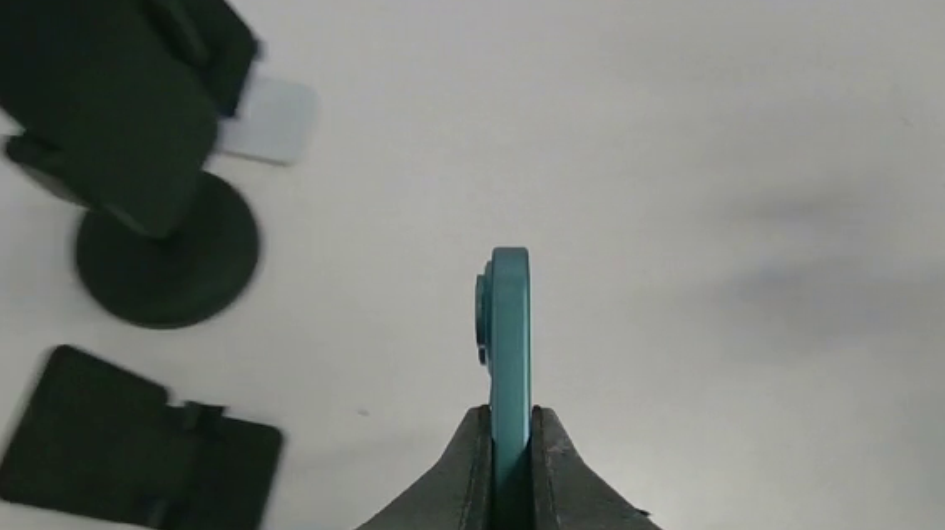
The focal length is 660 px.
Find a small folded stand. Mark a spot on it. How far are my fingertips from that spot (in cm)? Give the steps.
Where the fingertips would meet: at (515, 422), depth ~ 14.9 cm
Small folded stand: at (136, 445), depth ~ 31.0 cm
Ahead = object depth - fingertip depth = 31.0 - 14.9 = 16.1 cm
Right of the fingertips ~ -18.2 cm
Down from the fingertips ~ 3.0 cm
Total distance = sqrt(ahead**2 + right**2 + down**2) = sqrt(16.1**2 + (-18.2)**2 + 3.0**2) = 24.5 cm
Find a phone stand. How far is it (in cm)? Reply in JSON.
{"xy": [164, 251], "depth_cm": 40.4}
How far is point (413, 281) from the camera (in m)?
0.445
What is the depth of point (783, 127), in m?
0.545
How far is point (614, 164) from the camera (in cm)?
50.4
